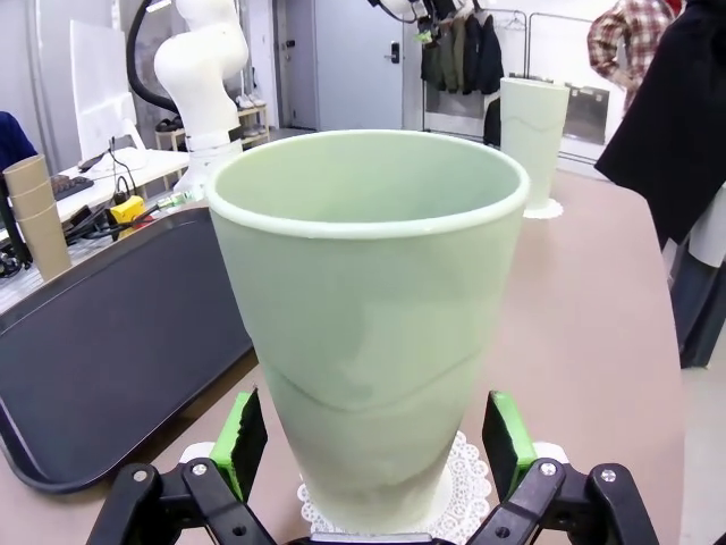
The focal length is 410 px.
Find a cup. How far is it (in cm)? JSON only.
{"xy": [366, 241], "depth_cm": 7.3}
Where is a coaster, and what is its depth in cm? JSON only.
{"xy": [459, 505], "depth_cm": 18.0}
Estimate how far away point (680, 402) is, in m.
0.217
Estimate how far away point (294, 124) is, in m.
4.927
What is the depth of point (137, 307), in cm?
32.3
